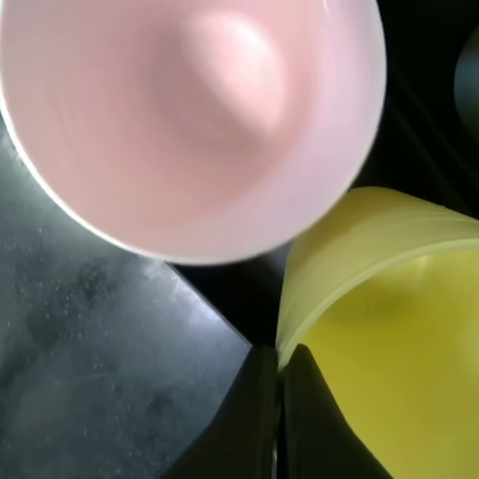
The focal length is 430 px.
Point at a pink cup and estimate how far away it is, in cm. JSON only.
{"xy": [192, 107], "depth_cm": 15.6}
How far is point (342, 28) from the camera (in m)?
0.10
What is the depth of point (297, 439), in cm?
6.7
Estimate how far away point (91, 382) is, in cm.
20.5
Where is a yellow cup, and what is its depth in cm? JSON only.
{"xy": [470, 337], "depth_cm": 13.0}
